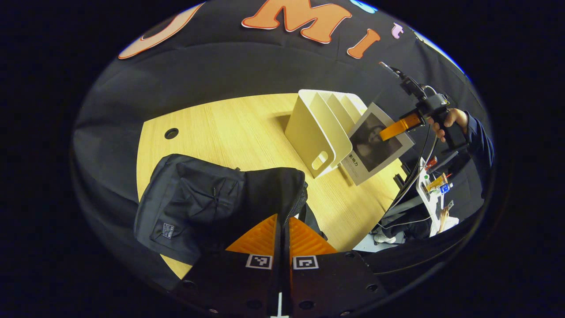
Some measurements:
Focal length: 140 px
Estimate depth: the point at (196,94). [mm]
approx. 424 millimetres
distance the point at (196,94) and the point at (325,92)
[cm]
approx. 49 centimetres
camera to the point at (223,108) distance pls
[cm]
approx. 53 centimetres
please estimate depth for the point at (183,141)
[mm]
approx. 406 millimetres
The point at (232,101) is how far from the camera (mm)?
approx. 566 millimetres
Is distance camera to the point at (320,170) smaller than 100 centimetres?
yep
